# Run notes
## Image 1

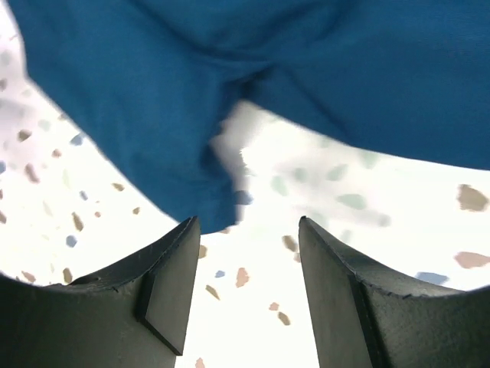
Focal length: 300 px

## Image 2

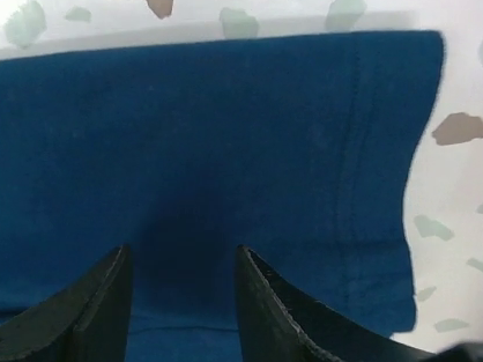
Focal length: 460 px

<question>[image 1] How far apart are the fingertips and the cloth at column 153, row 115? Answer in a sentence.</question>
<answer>That's about 10.2 cm.</answer>
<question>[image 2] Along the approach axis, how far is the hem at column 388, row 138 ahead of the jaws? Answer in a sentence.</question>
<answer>I'd say 3.6 cm.</answer>
